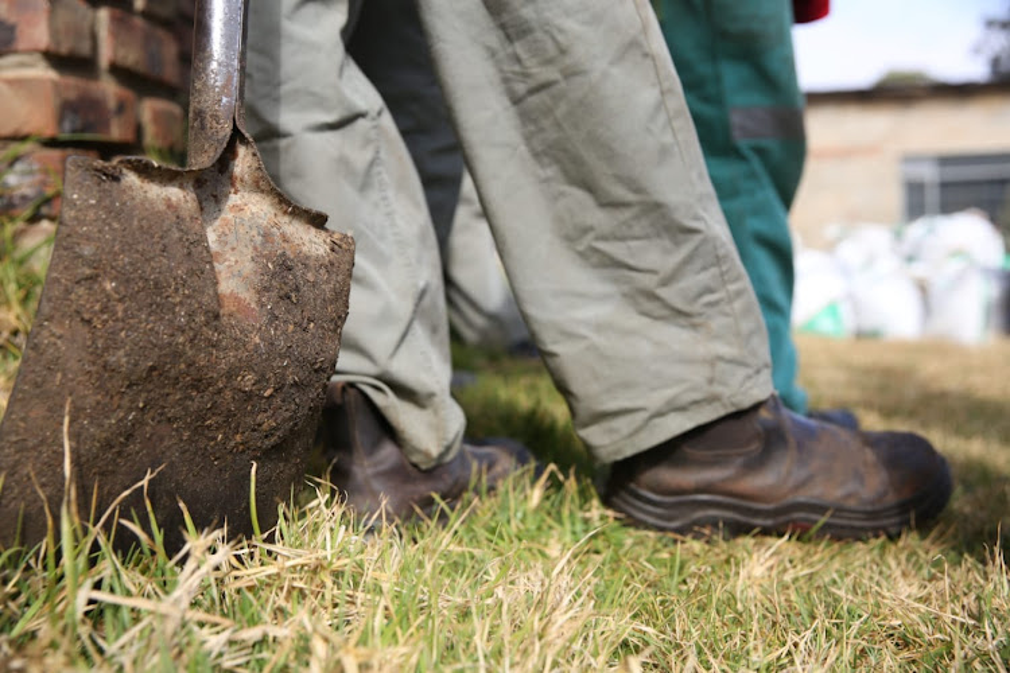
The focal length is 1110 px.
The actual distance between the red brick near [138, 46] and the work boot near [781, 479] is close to 85.7 cm.
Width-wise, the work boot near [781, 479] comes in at 11.2 cm.
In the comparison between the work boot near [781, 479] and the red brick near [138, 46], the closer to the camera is the work boot.
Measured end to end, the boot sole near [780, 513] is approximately 29.5 cm.
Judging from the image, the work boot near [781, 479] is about 30.0 cm long.
